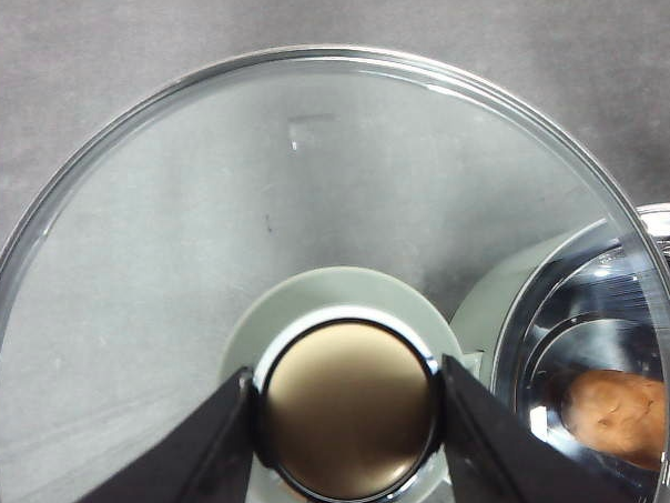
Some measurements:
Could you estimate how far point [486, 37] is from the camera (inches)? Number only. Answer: 18.3
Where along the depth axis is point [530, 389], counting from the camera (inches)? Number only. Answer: 12.2
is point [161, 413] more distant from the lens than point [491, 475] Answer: Yep.
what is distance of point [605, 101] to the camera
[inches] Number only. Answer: 17.7
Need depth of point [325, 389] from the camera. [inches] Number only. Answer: 4.5
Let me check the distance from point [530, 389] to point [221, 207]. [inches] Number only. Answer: 10.8
